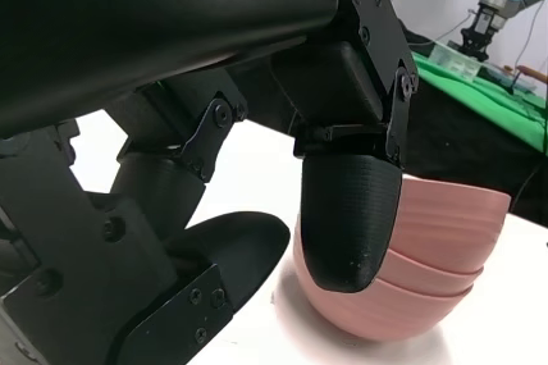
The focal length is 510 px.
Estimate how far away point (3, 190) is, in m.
0.072
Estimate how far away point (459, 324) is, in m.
0.371
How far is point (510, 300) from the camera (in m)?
0.447
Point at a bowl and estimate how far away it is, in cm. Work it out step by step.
Position in the image: (447, 223)
Opposite edges: (440, 268), (458, 184)
Size in the image = sqrt((458 - 440)^2 + (268 - 184)^2) = 86 px
True size ≈ 4.6 cm
Distance = focal length * true size / size in the image = 510 * 4.6 / 86 = 27.3 cm
